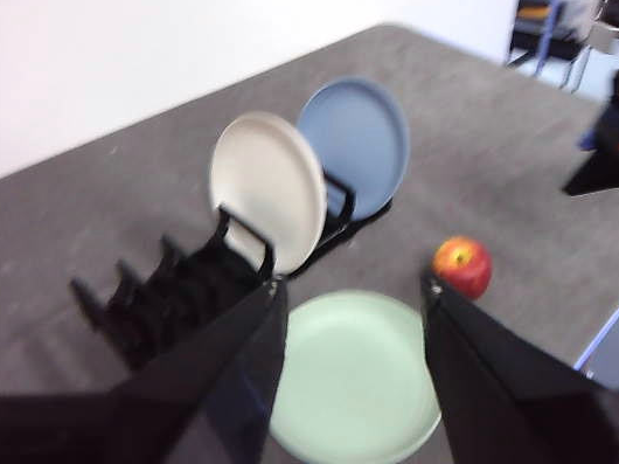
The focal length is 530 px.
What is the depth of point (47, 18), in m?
0.762
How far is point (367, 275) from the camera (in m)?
0.685
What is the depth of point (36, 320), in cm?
62.8
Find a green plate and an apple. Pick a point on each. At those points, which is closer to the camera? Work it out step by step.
Green plate: pixel (355, 400), depth ≈ 55.2 cm
Apple: pixel (461, 262), depth ≈ 63.1 cm
Compare the depths: 55.2 < 63.1
Closer: green plate
